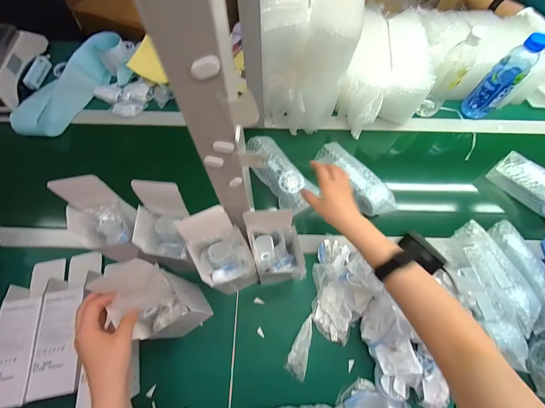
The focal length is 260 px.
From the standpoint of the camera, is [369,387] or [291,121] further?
[291,121]

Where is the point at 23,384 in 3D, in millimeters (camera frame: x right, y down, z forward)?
(-395, 286, 409)

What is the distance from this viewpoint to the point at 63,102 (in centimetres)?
68.8

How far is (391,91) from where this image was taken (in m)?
0.616

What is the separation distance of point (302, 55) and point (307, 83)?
65 mm

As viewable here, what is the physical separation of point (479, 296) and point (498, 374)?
0.935 ft

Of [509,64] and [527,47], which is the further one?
[509,64]

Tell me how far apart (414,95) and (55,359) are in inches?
34.74

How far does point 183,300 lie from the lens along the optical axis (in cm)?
48.1

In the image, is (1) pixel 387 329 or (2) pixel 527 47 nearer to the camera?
(1) pixel 387 329

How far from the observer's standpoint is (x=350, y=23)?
507 millimetres

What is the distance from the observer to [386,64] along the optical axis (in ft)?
2.102

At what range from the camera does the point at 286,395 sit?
18.76 inches

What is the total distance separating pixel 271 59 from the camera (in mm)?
562

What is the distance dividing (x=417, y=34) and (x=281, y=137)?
1.441 ft

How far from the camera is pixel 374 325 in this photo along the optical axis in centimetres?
47.7

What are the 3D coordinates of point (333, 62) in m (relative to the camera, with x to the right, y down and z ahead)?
(0.130, -0.300, 0.548)

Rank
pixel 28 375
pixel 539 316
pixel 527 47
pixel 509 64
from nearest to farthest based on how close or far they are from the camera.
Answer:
pixel 28 375, pixel 539 316, pixel 527 47, pixel 509 64

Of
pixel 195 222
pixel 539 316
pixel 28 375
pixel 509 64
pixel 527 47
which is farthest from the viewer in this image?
pixel 509 64

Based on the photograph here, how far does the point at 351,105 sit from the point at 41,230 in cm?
86.0

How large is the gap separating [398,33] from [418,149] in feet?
1.227

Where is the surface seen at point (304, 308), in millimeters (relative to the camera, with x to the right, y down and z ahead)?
(65, 213, 525)

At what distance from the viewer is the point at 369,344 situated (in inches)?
18.75
